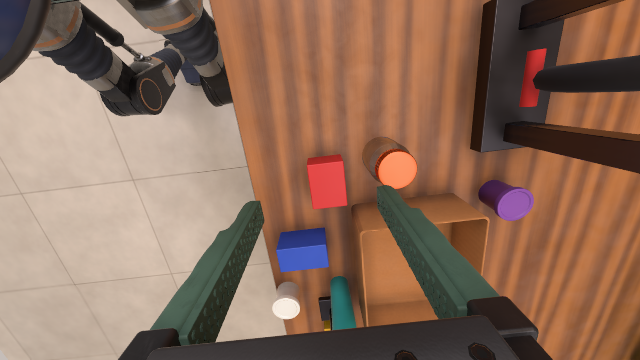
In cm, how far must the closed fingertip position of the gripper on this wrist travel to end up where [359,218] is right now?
24.7

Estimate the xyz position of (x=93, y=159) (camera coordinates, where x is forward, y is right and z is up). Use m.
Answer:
(1.182, -1.133, 0.103)

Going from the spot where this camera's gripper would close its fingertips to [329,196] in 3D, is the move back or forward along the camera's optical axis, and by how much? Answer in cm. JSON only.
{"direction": "forward", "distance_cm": 23.0}

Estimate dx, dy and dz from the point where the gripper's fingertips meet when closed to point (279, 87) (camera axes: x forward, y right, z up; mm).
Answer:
(219, -66, 168)

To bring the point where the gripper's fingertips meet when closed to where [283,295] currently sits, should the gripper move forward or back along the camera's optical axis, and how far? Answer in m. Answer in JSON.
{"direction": "forward", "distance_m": 0.309}

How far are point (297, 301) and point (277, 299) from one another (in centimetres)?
4.0

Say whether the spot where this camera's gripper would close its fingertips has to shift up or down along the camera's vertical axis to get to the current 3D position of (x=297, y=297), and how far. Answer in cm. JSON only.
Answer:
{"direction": "down", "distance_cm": 22.9}

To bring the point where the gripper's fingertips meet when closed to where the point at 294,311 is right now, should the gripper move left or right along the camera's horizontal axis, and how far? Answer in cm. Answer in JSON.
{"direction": "left", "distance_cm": 5.2}

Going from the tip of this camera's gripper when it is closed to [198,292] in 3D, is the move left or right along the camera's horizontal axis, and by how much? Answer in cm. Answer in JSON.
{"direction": "left", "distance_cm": 4.4}

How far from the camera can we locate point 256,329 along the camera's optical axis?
158.1cm

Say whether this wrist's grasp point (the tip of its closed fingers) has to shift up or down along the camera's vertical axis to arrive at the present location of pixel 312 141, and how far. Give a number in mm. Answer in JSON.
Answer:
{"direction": "up", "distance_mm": 85}

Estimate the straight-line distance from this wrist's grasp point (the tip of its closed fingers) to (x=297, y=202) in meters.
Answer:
0.292

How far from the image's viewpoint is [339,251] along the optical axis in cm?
49.4

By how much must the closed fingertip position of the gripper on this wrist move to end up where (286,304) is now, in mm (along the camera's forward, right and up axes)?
(309, -67, -234)

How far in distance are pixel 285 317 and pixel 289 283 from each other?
64 mm

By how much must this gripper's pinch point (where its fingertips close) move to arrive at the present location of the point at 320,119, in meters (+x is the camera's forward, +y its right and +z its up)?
(0.237, 0.001, 0.120)

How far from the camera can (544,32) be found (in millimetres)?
338

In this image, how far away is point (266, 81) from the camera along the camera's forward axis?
38.3 cm

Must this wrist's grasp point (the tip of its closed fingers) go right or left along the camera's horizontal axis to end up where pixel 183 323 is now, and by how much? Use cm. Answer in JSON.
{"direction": "left", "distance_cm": 4.3}
